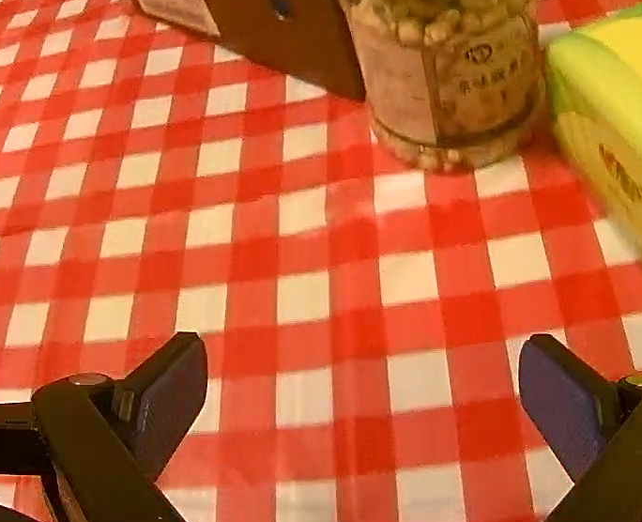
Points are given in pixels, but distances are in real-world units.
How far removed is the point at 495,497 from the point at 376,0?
0.221m

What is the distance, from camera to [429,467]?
0.936 feet

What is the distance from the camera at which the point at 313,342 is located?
0.336m

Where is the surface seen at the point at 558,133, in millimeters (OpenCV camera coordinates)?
(121, -63, 339)

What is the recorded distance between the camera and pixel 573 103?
0.303 m

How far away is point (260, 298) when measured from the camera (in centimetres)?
35.7

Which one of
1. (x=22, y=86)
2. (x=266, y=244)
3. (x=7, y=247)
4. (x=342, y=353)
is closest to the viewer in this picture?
(x=342, y=353)

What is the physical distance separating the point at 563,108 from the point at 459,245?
8.5 centimetres

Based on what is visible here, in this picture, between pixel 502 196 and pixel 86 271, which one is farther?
pixel 86 271

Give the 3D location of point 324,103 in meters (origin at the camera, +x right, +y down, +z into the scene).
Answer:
(0.002, -0.098, 0.431)

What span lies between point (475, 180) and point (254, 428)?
0.170 metres

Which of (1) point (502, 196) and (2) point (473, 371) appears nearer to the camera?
(2) point (473, 371)

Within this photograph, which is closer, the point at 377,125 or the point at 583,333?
the point at 583,333

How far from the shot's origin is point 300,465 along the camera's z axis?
0.301 meters

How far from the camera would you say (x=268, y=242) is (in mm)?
376

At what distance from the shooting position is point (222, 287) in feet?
1.199

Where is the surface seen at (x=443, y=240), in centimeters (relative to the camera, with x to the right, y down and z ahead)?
(6.1, -1.0, 34.8)

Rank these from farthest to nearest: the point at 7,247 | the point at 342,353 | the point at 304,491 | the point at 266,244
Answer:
1. the point at 7,247
2. the point at 266,244
3. the point at 342,353
4. the point at 304,491

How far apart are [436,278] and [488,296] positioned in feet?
0.089

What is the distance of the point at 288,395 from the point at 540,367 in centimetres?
20.9

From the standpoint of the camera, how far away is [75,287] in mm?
388

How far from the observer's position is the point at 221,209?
398mm

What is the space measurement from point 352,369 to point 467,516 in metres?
0.088
